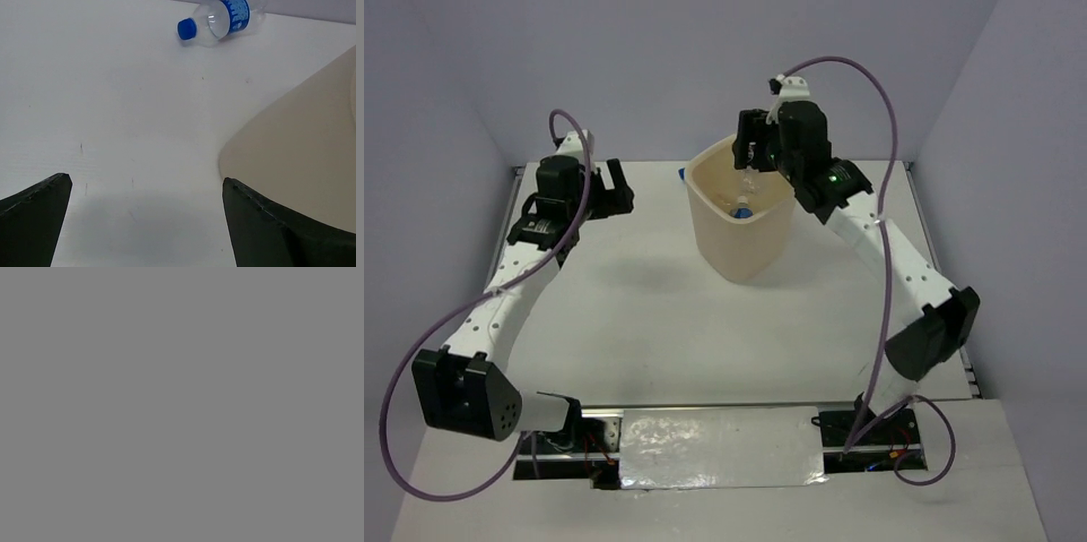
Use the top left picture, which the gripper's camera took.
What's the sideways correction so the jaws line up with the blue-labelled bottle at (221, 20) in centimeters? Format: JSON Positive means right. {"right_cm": 10.6}
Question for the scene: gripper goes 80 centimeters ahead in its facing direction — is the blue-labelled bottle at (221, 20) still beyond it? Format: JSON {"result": false}
